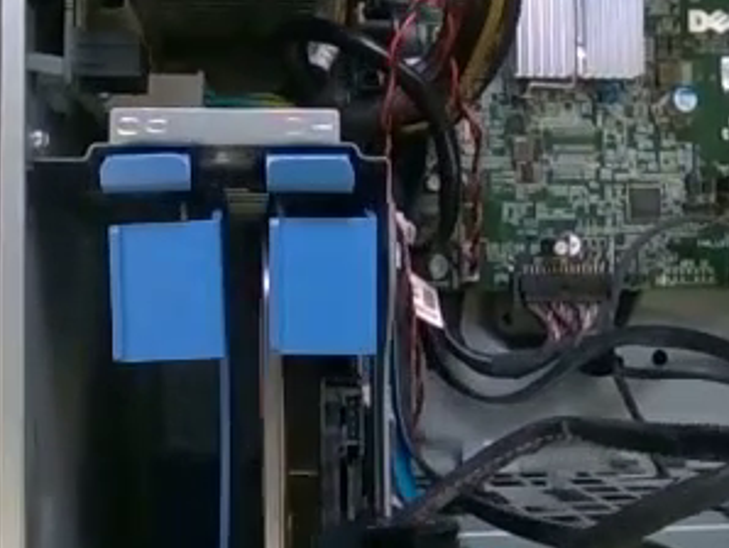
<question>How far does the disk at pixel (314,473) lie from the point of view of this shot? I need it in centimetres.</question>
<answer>18.8 centimetres</answer>
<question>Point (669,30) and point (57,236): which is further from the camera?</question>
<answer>point (669,30)</answer>
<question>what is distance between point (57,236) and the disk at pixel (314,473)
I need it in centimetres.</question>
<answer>7.0 centimetres</answer>
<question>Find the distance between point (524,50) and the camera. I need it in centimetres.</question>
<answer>32.6 centimetres</answer>
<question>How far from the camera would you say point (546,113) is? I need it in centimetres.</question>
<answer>33.2 centimetres</answer>
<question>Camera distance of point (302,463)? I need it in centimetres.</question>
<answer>18.8 centimetres</answer>
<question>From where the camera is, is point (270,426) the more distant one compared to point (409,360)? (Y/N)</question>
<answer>N</answer>
